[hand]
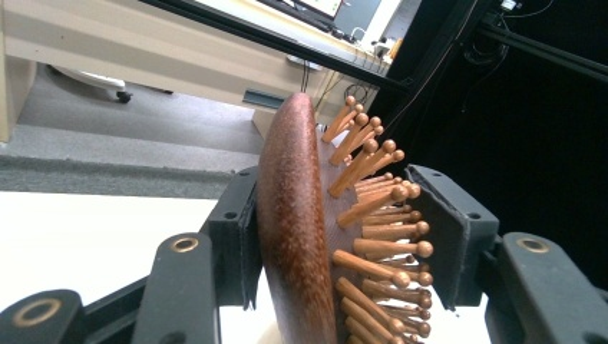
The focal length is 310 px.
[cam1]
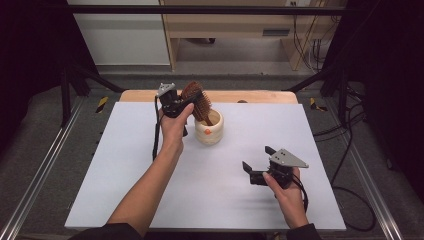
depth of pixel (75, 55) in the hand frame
103.5 cm

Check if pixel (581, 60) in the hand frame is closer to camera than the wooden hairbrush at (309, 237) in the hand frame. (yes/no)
no

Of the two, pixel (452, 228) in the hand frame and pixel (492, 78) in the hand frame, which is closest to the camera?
pixel (452, 228) in the hand frame

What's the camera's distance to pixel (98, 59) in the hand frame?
106.9 cm

